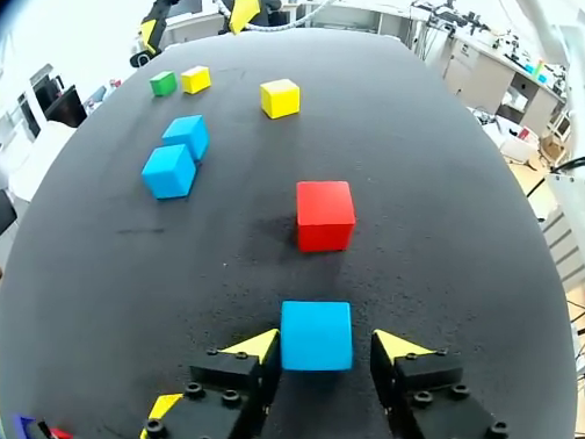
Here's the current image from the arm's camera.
A rope from the camera is just long enough to reach the blue cube at (316, 328). Would it reach the yellow cube at (280, 95) too? no
Rotating the picture 90 degrees counterclockwise, which would sit farther left, the yellow cube at (280, 95) or the blue cube at (316, 328)? the yellow cube
